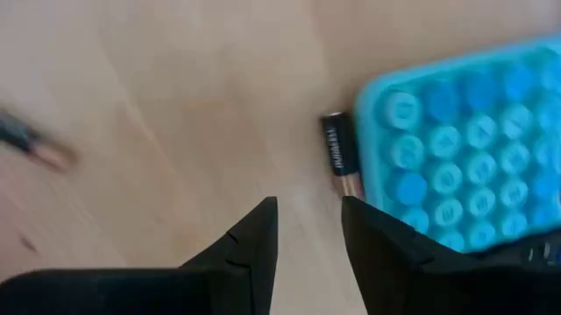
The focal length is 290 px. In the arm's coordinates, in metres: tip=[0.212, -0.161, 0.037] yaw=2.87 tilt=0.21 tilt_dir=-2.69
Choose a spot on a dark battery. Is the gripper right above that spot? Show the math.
Dark battery: at (339, 153)
Spot straight below the gripper: (288, 176)
Error right in the picture ≈ 0.024 m
Error up in the picture ≈ 0.013 m
Picture right, in the arm's axes = (cos(yaw), sin(yaw)) = (cos(2.87), sin(2.87)) = (-0.963, 0.268)
Picture up, in the arm's axes = (-sin(yaw), cos(yaw)) = (-0.268, -0.963)
Move = error right × picture right + error up × picture up = 0.024 × (-0.963, 0.268) + 0.013 × (-0.268, -0.963) = (-0.027, -0.006) m
New position = tip + move = (0.212, -0.161) + (-0.027, -0.006) = (0.185, -0.167) m
Distance to move = √((-0.027)² + (-0.006)²) = 0.028 m
Lined up (within 0.02 m)? 0.028 ≥ 0.02, so no
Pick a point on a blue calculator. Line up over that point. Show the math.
Blue calculator: at (456, 157)
Spot straight below the gripper: (288, 176)
Error right in the picture ≈ 0.076 m
Error up in the picture ≈ 0.013 m
Picture right, in the arm's axes = (cos(yaw), sin(yaw)) = (cos(2.87), sin(2.87)) = (-0.963, 0.268)
Picture up, in the arm's axes = (-sin(yaw), cos(yaw)) = (-0.268, -0.963)
Move = error right × picture right + error up × picture up = 0.076 × (-0.963, 0.268) + 0.013 × (-0.268, -0.963) = (-0.077, 0.008) m
New position = tip + move = (0.212, -0.161) + (-0.077, 0.008) = (0.135, -0.153) m
Distance to move = √((-0.077)² + 0.008²) = 0.077 m
Lined up already (within 0.02 m)? 0.077 ≥ 0.02, so no
